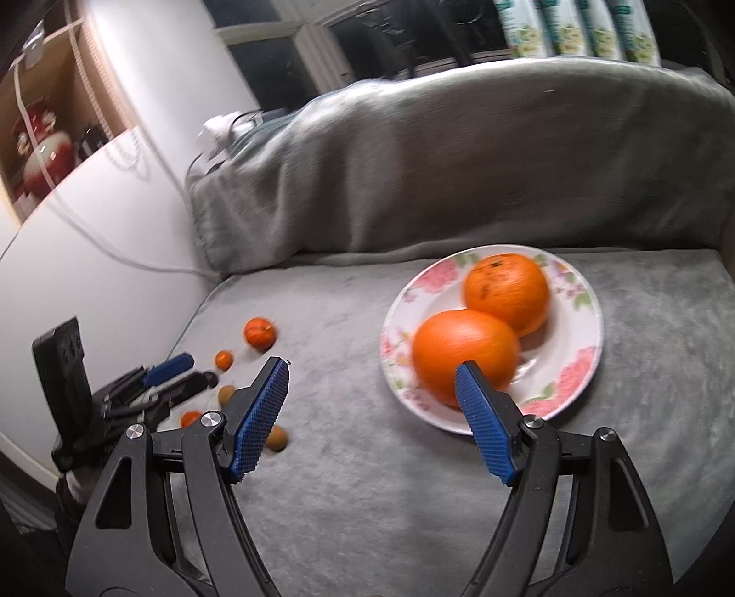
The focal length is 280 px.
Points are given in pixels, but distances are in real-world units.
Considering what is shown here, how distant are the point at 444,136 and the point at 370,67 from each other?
945 millimetres

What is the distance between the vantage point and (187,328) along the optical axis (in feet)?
1.543

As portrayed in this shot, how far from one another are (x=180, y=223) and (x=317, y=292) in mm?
349

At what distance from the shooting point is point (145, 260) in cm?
40.2

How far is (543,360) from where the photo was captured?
183mm

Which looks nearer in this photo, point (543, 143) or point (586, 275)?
point (543, 143)

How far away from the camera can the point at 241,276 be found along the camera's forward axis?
509mm

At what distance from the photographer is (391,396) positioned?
22.6 cm

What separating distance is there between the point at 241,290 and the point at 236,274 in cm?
6.3

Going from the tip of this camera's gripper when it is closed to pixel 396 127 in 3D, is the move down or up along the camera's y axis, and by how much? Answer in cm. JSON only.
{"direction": "up", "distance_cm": 18.8}

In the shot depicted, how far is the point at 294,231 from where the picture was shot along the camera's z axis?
15.12 inches

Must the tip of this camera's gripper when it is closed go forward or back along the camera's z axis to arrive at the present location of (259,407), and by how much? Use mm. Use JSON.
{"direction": "back", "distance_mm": 48}

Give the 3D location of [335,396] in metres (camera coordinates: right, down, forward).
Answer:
(-0.031, 0.098, 0.247)

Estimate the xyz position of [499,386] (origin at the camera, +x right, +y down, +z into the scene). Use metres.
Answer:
(0.079, 0.058, 0.152)

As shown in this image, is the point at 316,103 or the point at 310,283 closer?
the point at 316,103

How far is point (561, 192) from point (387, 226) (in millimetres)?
204

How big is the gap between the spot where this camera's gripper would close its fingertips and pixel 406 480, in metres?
0.109

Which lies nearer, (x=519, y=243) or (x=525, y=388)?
(x=525, y=388)

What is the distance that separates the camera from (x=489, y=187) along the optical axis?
0.827ft

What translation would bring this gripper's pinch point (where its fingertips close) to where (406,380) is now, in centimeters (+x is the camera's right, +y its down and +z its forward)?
(2.7, 3.2, 7.7)

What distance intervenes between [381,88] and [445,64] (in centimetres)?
78.3

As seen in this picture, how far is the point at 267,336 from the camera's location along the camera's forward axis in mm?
329

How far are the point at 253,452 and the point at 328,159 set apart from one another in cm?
29.8

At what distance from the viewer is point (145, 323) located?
15.81 inches

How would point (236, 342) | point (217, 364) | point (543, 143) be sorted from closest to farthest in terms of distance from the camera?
point (543, 143) → point (217, 364) → point (236, 342)

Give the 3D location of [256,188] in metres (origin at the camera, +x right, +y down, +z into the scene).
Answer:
(-0.153, -0.139, 0.346)

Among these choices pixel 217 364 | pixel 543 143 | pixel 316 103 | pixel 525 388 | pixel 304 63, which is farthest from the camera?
pixel 304 63
